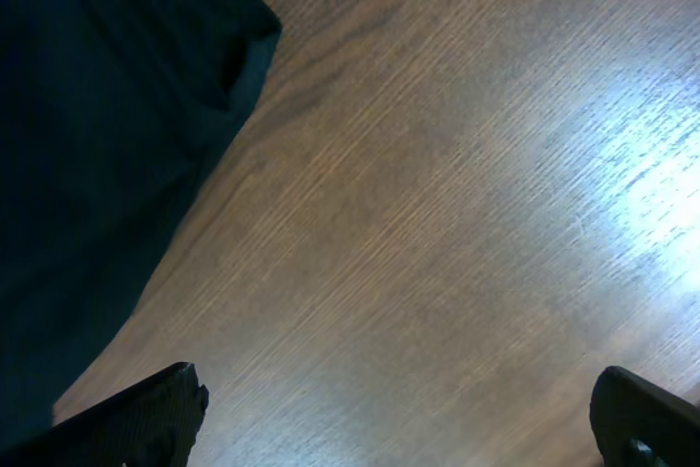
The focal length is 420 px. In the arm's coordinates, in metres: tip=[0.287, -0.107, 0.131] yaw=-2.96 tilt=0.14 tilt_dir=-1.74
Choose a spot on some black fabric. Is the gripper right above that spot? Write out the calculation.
Black fabric: pixel (125, 78)
Going straight down, the gripper lands at: (386, 218)
Error right in the image ≈ -0.123 m
Error up in the image ≈ 0.072 m
Image right, in the arm's axes = (cos(yaw), sin(yaw)) = (cos(-2.96), sin(-2.96)) = (-0.984, -0.181)
Image up, in the arm's axes = (-sin(yaw), cos(yaw)) = (0.181, -0.984)
Move = error right * image right + error up * image up = -0.123 * (-0.984, -0.181) + 0.072 * (0.181, -0.984) = (0.134, -0.049) m
New position = tip + move = (0.287, -0.107) + (0.134, -0.049) = (0.421, -0.156) m
Distance to move = sqrt(0.134^2 + (-0.049)^2) = 0.143 m
Lined up (within 0.02 m)? 0.143 >= 0.02, so no
